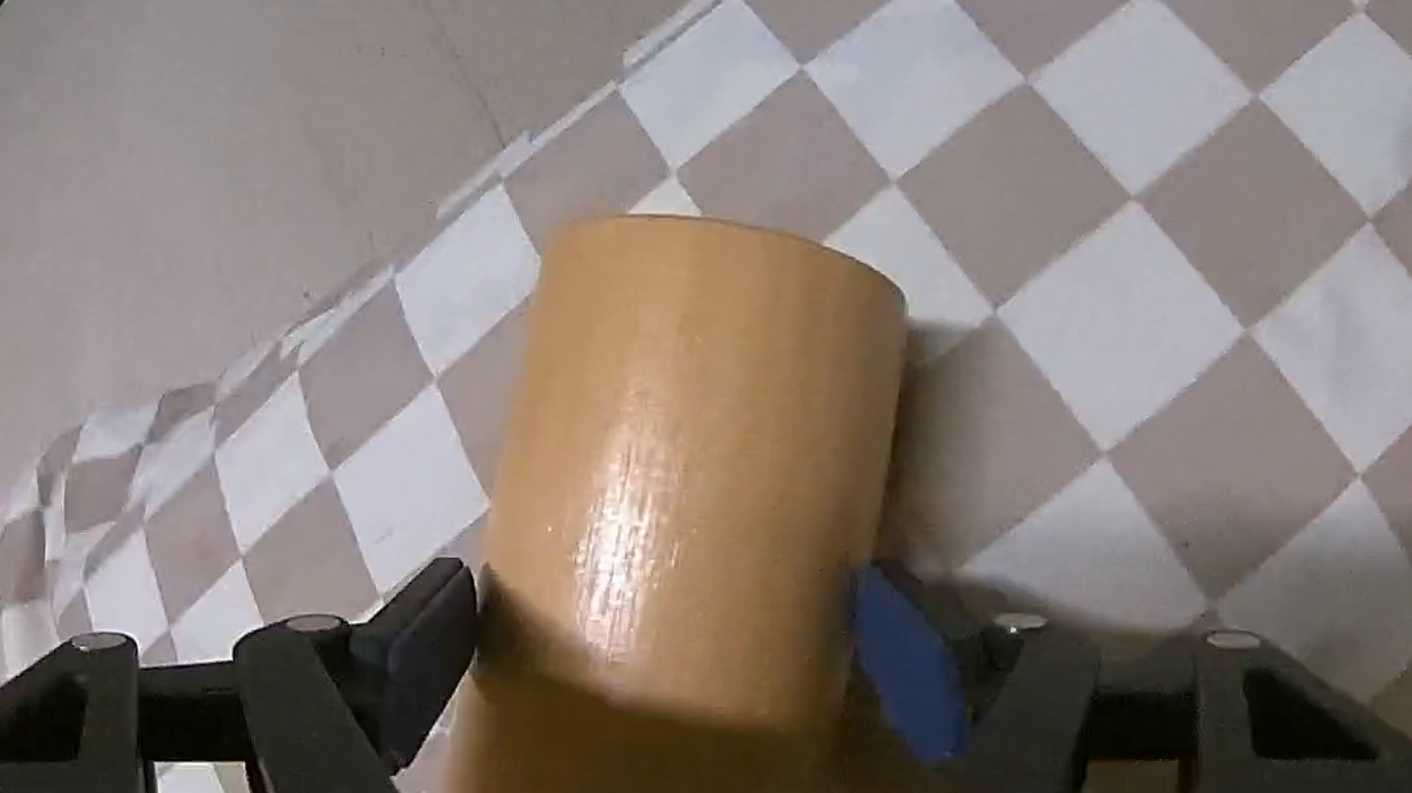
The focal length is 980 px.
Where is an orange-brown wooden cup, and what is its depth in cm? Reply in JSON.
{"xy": [696, 456], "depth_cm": 14.7}
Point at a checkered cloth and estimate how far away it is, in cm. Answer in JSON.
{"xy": [1260, 128], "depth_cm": 18.4}
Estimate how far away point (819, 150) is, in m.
0.224
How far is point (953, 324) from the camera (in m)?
0.202
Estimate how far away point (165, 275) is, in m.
0.414
